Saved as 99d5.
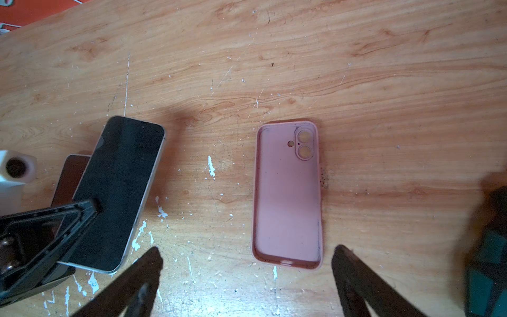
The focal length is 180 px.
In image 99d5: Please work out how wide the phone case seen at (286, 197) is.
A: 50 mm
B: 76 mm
B

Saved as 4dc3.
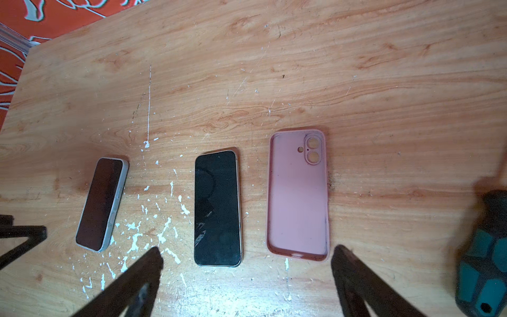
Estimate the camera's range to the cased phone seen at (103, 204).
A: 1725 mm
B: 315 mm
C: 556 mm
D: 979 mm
B

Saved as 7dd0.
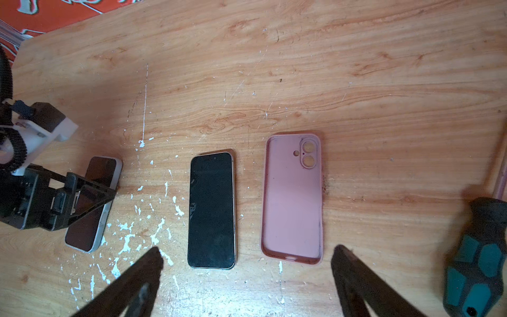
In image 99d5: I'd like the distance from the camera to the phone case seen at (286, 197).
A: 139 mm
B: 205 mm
B

